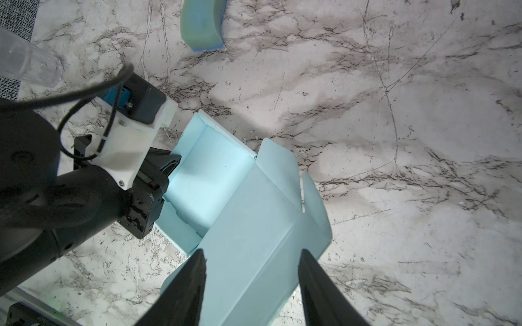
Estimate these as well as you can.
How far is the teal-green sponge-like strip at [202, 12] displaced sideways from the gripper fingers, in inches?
left: 2.9 in
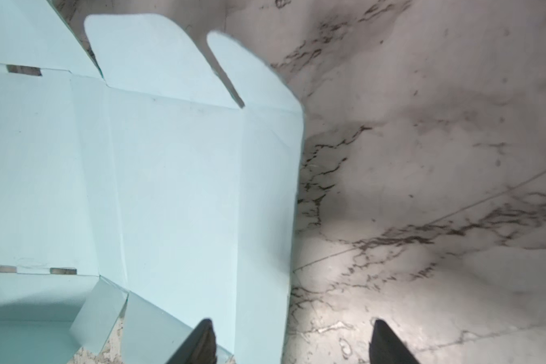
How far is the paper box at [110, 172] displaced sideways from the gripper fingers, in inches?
left: 4.6 in
